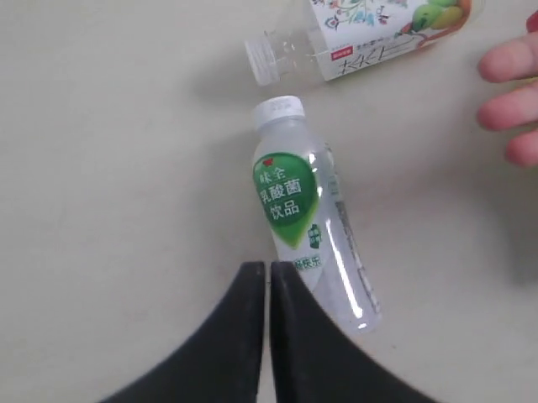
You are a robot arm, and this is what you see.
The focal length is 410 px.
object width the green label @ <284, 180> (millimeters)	41
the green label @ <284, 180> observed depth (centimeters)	28.4
